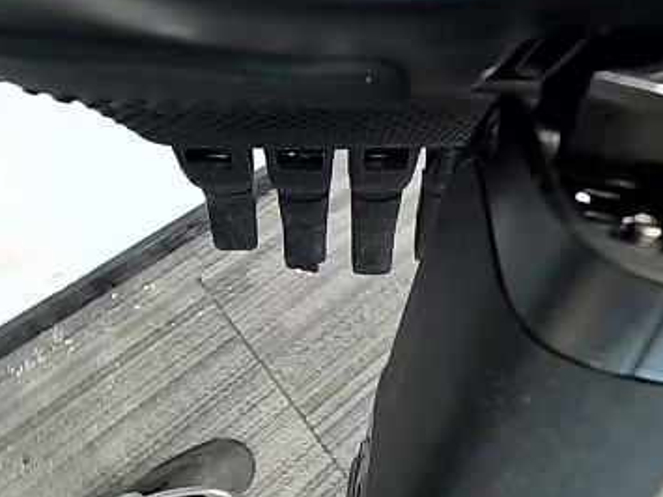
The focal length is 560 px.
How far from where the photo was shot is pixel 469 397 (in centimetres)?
6.6

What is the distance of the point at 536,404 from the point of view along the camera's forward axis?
61 millimetres

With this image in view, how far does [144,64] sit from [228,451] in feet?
1.849

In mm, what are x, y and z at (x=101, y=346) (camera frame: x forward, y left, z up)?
(570, 227, -97)

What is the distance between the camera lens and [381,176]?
12.8cm

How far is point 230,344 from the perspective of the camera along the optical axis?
0.598m

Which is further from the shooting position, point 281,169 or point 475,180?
point 281,169

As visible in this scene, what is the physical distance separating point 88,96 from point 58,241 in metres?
0.491

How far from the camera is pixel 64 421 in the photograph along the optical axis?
54.9cm

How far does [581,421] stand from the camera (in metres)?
0.060

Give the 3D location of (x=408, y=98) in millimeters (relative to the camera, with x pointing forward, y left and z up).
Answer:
(64, -9, 17)

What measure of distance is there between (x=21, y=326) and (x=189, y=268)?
0.162 m

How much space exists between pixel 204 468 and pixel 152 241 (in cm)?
22.9

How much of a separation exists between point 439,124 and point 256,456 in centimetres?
56.1

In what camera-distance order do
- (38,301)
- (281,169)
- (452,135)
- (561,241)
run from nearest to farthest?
(561,241) → (452,135) → (281,169) → (38,301)

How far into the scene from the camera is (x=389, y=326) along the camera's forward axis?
0.644 m

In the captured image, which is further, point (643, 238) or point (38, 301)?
point (38, 301)

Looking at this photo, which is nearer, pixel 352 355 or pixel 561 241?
pixel 561 241

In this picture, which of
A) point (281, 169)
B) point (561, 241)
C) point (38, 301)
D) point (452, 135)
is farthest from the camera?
point (38, 301)

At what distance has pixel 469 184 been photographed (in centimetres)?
6.3

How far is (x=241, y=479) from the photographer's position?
0.572 metres

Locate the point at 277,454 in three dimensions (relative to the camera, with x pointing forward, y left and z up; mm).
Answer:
(586, 55, -211)

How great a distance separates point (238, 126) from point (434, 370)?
4.4 centimetres
